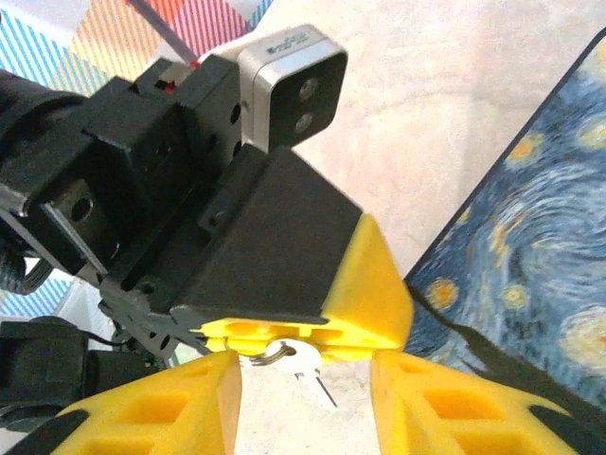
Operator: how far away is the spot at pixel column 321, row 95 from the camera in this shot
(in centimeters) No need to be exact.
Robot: 16 cm
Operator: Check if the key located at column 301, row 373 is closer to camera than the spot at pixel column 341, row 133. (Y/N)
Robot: Y
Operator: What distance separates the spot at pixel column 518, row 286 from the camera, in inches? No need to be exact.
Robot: 6 in
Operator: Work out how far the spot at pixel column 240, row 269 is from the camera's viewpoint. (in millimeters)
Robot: 95 mm
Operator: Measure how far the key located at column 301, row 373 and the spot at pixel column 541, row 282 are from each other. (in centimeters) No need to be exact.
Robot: 9 cm
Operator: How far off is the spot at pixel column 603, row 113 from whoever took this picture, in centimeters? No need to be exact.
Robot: 14 cm
